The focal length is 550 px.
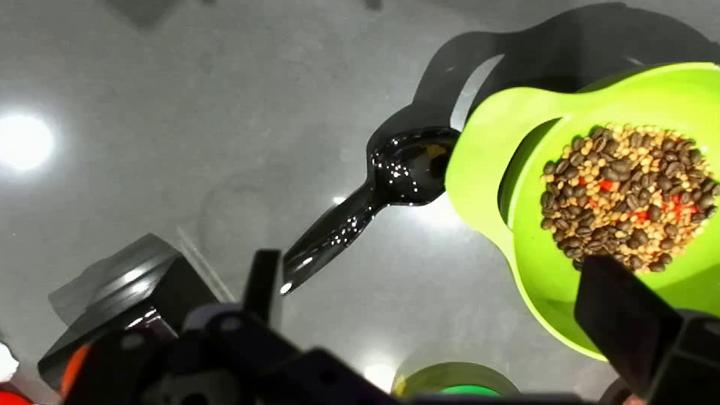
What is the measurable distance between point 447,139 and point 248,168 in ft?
0.479

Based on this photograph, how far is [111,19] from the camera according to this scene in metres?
0.375

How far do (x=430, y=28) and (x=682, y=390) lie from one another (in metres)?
0.323

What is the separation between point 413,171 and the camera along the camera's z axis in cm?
39.4

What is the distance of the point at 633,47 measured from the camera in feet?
1.261

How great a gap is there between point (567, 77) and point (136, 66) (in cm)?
30.0

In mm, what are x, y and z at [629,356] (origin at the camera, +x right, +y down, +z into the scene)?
(65, 37, 137)

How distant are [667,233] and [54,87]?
449 millimetres

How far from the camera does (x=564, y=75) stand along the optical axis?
38.9 cm

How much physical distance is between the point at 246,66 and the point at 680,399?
0.347 metres

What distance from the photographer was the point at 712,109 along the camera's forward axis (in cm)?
36.4

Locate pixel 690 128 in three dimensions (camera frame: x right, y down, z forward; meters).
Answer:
(0.221, -0.050, 0.385)

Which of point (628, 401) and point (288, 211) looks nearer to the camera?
point (288, 211)

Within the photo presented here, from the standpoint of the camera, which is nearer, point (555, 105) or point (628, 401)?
point (555, 105)

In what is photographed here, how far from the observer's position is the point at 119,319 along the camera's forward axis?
366 mm

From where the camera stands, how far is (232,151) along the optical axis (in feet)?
1.325

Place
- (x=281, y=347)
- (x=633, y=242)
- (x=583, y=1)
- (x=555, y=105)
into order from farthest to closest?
(x=633, y=242), (x=583, y=1), (x=555, y=105), (x=281, y=347)

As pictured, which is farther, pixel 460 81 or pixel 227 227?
pixel 227 227

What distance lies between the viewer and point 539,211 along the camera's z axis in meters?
0.407

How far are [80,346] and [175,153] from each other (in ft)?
0.490

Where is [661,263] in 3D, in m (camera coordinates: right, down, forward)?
(0.216, 0.044, 0.409)

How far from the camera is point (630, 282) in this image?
14.1 cm

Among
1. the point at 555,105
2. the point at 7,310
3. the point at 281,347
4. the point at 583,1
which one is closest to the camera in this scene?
the point at 281,347
